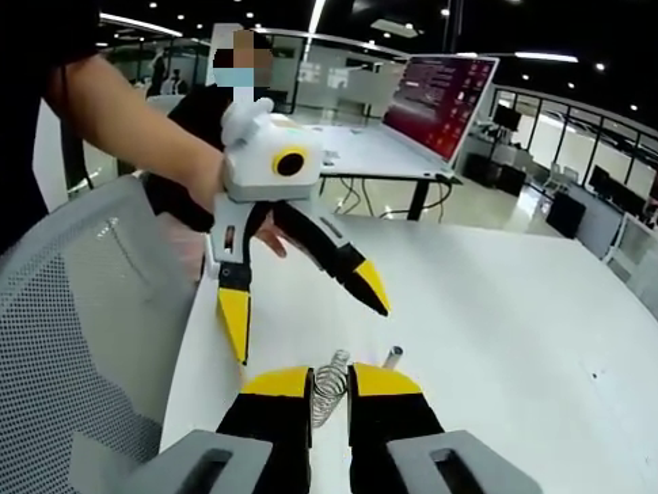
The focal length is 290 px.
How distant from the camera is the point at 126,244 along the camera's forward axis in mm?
244

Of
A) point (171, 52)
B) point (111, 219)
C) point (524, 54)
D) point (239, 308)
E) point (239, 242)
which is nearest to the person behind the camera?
point (239, 308)

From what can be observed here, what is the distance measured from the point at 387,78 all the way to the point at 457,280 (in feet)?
18.533

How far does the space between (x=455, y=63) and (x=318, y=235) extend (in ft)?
1.664

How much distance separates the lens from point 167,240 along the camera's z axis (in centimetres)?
31.7

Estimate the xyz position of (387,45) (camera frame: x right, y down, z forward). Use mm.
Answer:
(1218, -4086, 4747)

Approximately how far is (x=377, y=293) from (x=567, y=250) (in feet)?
2.908

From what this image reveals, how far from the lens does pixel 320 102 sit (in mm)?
5141

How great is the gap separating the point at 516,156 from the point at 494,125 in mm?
726

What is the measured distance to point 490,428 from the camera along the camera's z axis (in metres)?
0.230

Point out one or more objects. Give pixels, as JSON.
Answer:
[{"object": "spring", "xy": [333, 390]}, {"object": "mesh chair", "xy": [40, 371]}]

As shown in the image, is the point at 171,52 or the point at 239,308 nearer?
the point at 239,308

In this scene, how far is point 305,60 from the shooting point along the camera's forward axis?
15.640ft

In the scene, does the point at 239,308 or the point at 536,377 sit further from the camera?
the point at 536,377

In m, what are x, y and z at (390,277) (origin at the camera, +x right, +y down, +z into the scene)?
(0.096, 0.048, 0.446)

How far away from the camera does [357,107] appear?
5174 millimetres

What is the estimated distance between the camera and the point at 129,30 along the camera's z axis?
11.276ft

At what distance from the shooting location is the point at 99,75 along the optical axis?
19.9cm
